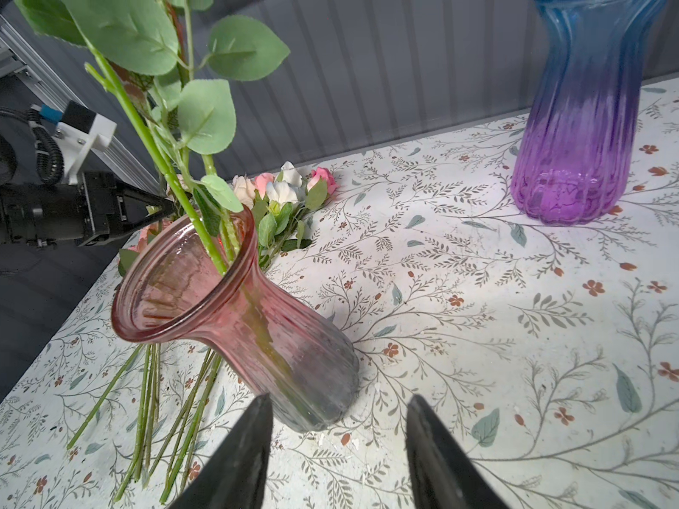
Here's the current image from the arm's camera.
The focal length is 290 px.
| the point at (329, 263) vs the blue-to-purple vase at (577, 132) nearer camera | The blue-to-purple vase at (577, 132). |
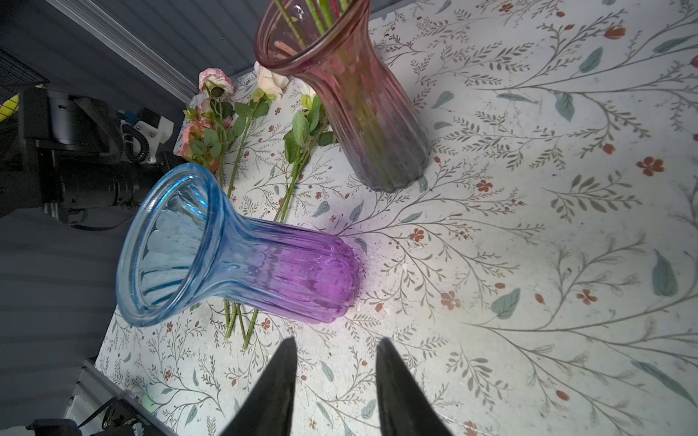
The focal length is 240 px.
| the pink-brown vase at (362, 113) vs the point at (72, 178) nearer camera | The pink-brown vase at (362, 113). |
